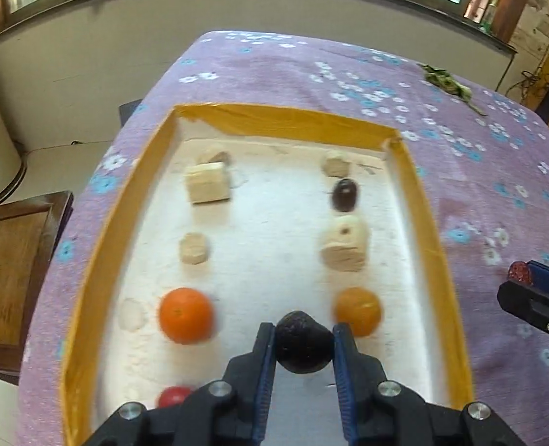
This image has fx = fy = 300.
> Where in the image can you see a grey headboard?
I can't see the grey headboard here.
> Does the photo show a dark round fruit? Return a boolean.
True
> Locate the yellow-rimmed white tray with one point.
column 287, row 120
